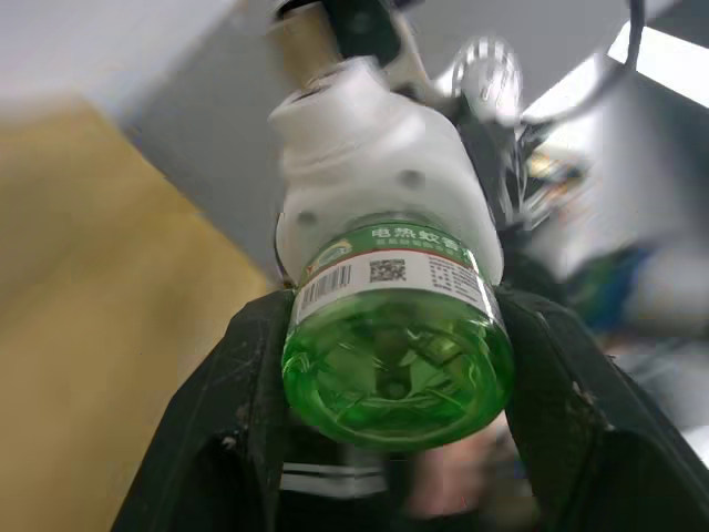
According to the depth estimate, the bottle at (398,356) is 7.3 cm from the camera.
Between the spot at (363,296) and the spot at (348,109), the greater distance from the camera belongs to the spot at (348,109).
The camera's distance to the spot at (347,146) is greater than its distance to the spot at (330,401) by 2.4 cm.
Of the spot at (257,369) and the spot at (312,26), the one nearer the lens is the spot at (257,369).
